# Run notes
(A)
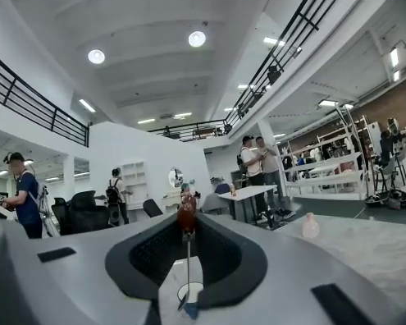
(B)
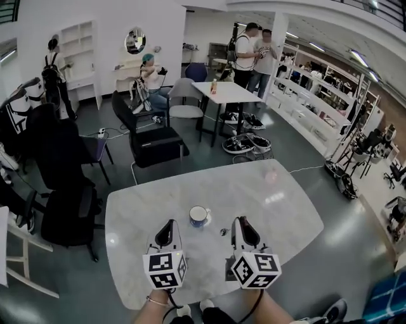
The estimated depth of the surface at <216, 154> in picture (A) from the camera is 20.5 feet.
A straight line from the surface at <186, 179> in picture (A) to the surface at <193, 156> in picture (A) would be 2.4 feet long.
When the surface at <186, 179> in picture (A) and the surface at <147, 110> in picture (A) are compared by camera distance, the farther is the surface at <147, 110> in picture (A).
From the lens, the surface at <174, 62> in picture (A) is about 14.0 feet away.
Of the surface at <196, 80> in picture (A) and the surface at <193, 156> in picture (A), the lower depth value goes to the surface at <193, 156> in picture (A).
